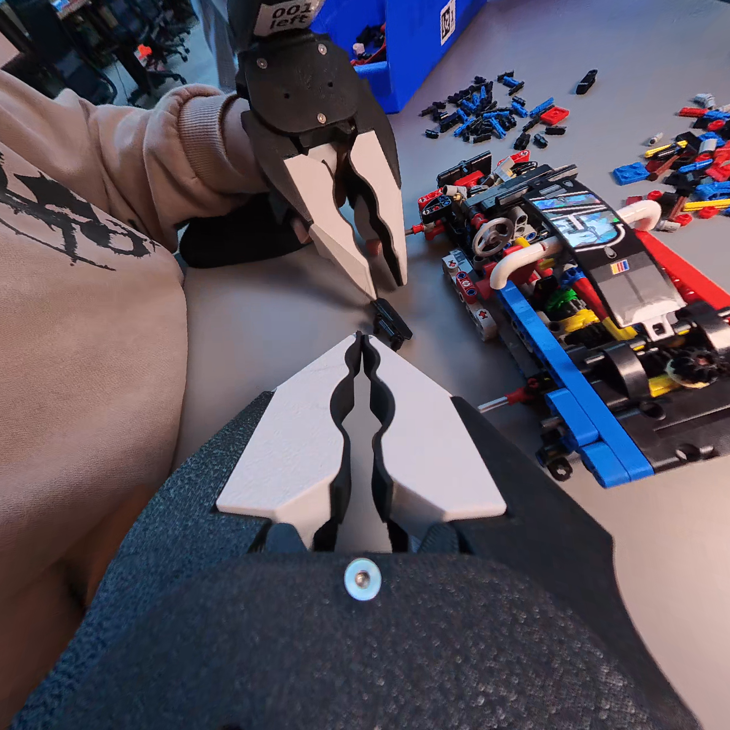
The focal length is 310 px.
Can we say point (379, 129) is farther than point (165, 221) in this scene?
No

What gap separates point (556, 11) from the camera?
36.3 centimetres

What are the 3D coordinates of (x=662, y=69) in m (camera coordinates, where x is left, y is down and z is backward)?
(-0.256, -0.255, -0.264)

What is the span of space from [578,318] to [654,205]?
55 mm

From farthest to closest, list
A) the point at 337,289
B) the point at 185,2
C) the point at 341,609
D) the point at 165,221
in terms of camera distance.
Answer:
the point at 185,2, the point at 165,221, the point at 337,289, the point at 341,609

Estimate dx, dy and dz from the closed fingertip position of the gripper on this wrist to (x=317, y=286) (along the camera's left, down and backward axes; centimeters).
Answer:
(4.2, -5.6, -12.0)

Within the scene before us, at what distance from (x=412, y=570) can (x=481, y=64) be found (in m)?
0.51

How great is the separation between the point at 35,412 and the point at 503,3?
683 mm

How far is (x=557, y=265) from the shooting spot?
15.2 centimetres

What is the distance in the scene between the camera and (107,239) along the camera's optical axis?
0.27 metres

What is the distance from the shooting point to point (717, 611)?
0.385ft

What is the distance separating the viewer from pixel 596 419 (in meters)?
0.12

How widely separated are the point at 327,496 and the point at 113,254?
30.9 centimetres

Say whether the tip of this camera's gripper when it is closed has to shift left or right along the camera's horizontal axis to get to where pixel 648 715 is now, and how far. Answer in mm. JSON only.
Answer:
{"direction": "right", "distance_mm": 35}

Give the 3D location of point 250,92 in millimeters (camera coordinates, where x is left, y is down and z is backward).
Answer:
(67, -160, -179)

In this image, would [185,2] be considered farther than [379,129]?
Yes

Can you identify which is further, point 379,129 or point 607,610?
point 379,129

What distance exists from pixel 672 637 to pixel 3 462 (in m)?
0.31

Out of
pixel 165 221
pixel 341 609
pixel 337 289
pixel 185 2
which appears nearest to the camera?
pixel 341 609

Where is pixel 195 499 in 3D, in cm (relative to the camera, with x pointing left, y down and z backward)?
(3.6, 2.9, -6.5)

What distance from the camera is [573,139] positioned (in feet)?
0.85

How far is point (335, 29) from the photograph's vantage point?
1.519ft

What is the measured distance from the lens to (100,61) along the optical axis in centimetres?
324.8

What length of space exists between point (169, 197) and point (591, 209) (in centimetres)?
34.7

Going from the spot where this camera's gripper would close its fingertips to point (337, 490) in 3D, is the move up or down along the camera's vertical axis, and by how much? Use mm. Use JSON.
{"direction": "down", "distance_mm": 44}

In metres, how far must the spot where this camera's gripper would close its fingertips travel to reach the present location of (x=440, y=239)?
0.15

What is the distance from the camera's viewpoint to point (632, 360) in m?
0.12
